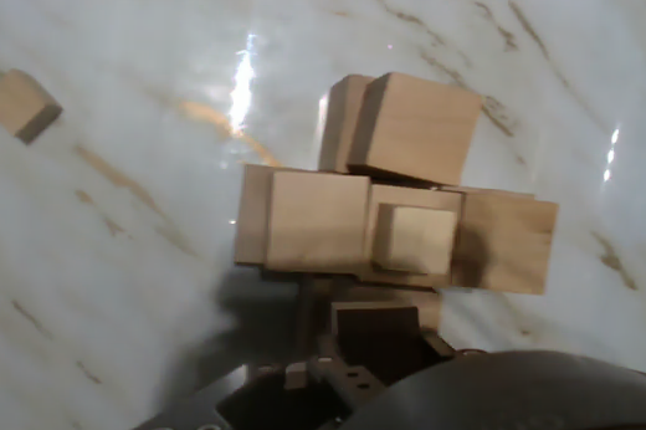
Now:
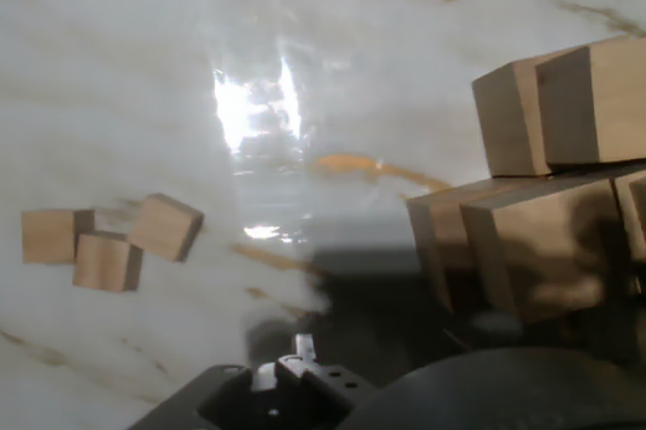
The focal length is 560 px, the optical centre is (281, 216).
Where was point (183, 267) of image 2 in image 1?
[26, 149]
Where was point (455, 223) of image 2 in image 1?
[263, 188]
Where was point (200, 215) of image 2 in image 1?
[57, 108]
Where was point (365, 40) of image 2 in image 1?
[258, 18]
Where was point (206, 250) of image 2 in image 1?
[53, 142]
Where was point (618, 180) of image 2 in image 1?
[374, 186]
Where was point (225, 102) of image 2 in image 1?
[118, 20]
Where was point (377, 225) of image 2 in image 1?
[212, 177]
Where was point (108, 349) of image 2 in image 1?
out of view
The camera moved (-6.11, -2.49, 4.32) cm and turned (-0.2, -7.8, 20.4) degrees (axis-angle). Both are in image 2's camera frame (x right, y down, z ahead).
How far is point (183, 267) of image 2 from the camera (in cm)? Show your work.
Match in image 1: (26, 149)
Lens distortion: small
Corrected for the turn = (26, 149) rotated by (0.2, 7.8, -20.4) degrees = (105, 226)
Parallax in x = 105 − 183 = -78 px
Pixels from centre = 105 − 281 = -176 px
Depth = (focal length × move right − pixels from centre × move ahead) / parallax = (560 × (-6.11) − (-176) × 4.32) / (-78) = (-3421.6 − (-760.32)) / (-78) = -2661.28 / (-78) = 34.1 cm
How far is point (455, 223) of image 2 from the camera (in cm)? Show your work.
Match in image 1: (263, 188)
Lens distortion: small
Corrected for the turn = (263, 188) rotated by (0.2, 7.8, -20.4) degrees = (329, 181)
Parallax in x = 329 − 455 = -126 px
Pixels from centre = 329 − 281 = 48 px
Depth = (focal length × move right − pixels from centre × move ahead) / parallax = (560 × (-6.11) − 48 × 4.32) / (-126) = (-3421.6 − 207.36) / (-126) = -3628.96 / (-126) = 28.8 cm
